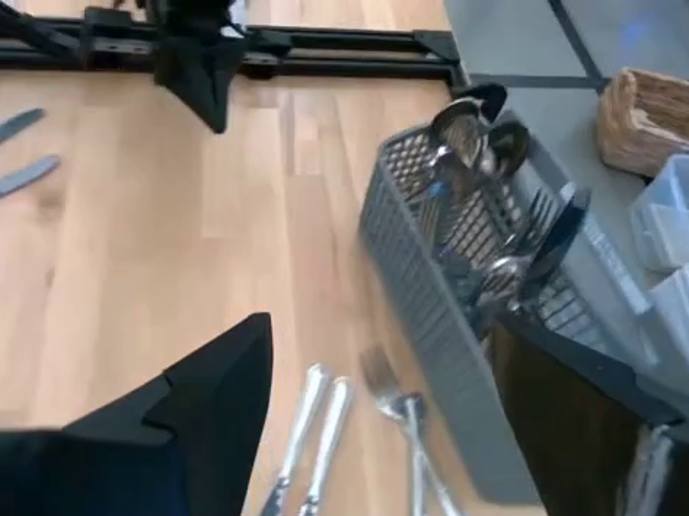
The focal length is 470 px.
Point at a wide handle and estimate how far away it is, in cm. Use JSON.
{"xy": [316, 376], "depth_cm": 45.3}
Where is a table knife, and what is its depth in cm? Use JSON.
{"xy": [25, 175], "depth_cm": 51.3}
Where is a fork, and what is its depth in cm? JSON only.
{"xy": [401, 405], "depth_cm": 45.4}
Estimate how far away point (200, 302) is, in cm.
47.7
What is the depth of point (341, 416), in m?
0.440
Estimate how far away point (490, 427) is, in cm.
37.6
